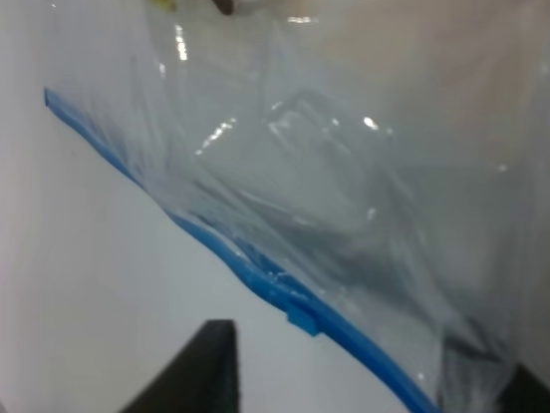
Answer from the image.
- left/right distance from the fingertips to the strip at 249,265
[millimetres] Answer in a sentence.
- Taken left-right from the claw, the strip at 249,265 is located 24 mm left.
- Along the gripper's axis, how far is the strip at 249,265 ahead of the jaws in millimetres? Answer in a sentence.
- In the gripper's forward direction, the gap from the tips to the strip at 249,265 measures 77 mm.
